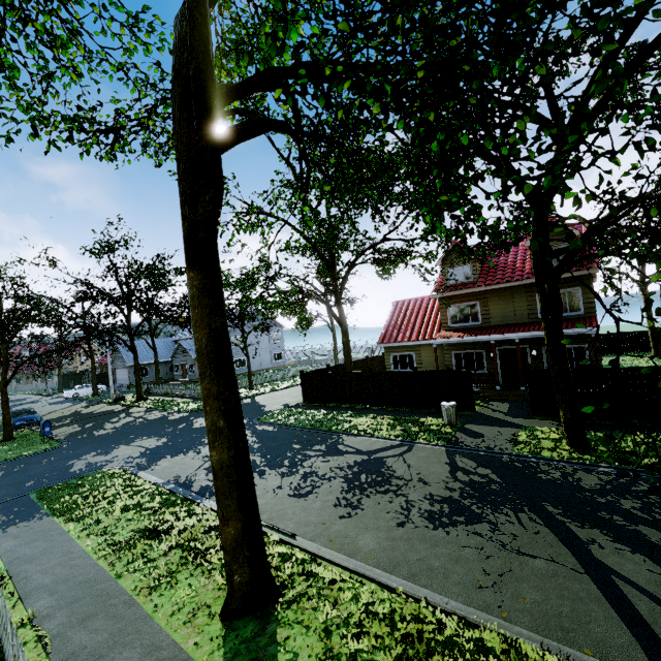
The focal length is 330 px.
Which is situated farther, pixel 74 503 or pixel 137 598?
pixel 74 503

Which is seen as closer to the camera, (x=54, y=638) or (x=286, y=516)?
(x=54, y=638)

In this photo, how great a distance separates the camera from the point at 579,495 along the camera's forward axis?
8.23 metres

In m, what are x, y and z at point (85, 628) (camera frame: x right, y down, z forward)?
(-4.16, 5.05, 5.61)

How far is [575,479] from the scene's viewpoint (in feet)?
29.5

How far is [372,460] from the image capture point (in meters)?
11.9

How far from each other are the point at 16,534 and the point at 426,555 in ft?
36.0

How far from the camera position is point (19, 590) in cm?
678

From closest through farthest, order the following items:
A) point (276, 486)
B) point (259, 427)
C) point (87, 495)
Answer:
1. point (276, 486)
2. point (87, 495)
3. point (259, 427)

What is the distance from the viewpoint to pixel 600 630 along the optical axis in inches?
187

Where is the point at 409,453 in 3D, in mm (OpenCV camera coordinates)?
(2886, 4508, 12070)

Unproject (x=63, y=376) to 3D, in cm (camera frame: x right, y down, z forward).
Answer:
(-4786, 824, 5925)

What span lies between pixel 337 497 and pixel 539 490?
17.6 ft

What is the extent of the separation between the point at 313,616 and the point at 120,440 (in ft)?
57.1

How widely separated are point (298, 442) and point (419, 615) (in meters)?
9.87

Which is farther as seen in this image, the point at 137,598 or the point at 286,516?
the point at 286,516

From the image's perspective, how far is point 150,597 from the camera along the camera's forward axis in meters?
6.18

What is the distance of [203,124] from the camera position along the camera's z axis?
506cm

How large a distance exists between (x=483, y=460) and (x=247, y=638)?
28.1 ft

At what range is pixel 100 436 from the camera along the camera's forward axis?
1997 centimetres

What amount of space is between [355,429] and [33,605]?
463 inches

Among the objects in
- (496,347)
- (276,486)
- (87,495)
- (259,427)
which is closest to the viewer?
(276,486)

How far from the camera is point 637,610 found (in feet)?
16.4
